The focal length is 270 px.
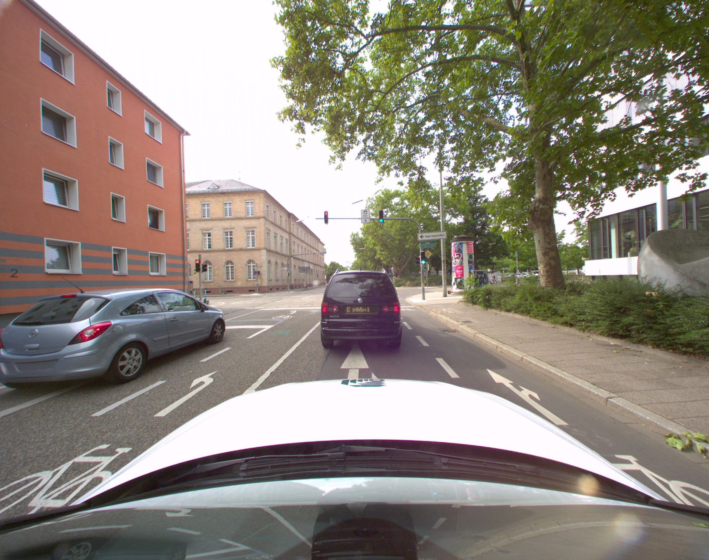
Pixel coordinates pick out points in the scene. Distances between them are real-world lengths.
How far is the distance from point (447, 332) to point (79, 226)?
1595cm

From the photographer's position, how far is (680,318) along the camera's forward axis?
13.3ft

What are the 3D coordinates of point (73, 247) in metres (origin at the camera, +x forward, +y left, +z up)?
(11.74, 12.67, 1.37)

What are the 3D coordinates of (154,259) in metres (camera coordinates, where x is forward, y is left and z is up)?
(16.74, 12.91, 1.16)

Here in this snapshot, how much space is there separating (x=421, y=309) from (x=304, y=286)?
4629cm

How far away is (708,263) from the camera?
14.8 ft

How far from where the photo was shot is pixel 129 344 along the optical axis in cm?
405

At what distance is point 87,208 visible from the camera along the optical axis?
1213 cm

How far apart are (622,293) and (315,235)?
69514 mm

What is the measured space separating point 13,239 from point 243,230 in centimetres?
2671

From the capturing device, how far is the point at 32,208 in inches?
398

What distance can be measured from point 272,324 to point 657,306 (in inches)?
369

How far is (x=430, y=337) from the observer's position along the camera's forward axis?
6.84 metres

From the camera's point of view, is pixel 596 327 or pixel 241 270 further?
pixel 241 270

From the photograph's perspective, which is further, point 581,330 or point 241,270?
point 241,270

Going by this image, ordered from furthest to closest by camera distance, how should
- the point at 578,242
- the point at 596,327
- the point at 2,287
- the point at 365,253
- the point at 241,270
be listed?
the point at 365,253, the point at 578,242, the point at 241,270, the point at 2,287, the point at 596,327

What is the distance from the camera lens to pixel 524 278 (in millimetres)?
10243

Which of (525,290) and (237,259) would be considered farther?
(237,259)

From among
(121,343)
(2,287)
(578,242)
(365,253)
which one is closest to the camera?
(121,343)

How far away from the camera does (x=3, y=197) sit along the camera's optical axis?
366 inches

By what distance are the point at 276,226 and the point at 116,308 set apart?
3851 centimetres

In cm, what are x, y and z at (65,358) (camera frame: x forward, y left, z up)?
(346, 384, -104)

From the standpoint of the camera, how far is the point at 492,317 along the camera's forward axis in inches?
342
